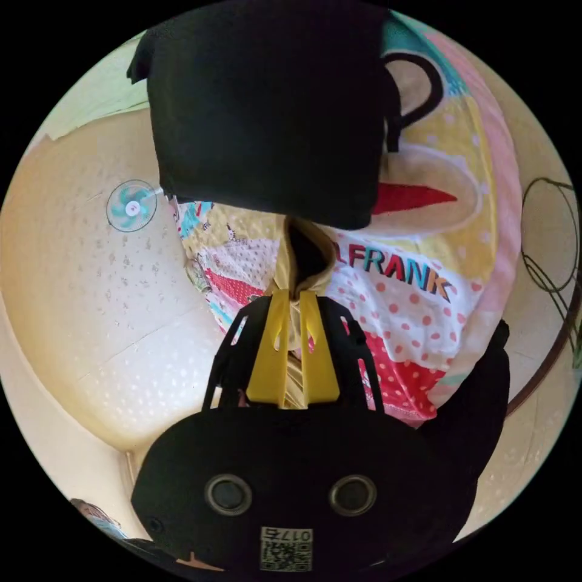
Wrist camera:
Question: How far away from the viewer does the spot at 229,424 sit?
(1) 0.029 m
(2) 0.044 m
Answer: (2)

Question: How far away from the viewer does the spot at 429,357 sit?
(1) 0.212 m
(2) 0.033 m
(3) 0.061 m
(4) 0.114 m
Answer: (4)

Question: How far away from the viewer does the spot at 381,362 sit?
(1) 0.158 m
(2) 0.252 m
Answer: (1)

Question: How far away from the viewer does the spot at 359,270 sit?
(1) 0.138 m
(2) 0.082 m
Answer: (1)

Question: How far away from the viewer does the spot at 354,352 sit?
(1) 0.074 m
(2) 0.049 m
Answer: (1)

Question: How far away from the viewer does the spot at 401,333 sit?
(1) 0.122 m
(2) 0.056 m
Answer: (1)

